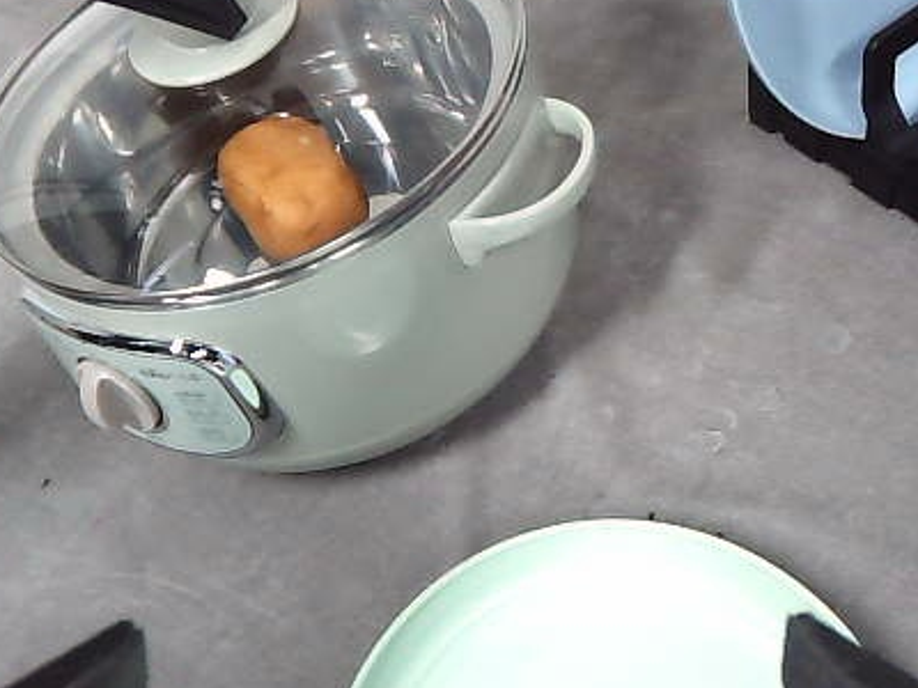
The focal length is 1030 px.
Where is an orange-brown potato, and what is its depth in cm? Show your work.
Location: (290, 186)
Endpoints: (242, 216), (336, 152)
Apparent span = √((336 - 242)² + (216 - 152)²) = 114 px
Physical span ≈ 5.2 cm
Depth = focal length × physical span / apparent span = 1030 × 5.2 / 114 = 47.0 cm
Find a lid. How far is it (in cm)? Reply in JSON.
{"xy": [402, 51], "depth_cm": 50.9}
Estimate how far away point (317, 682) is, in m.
0.422
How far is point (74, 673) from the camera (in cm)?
10.8
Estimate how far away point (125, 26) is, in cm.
49.2
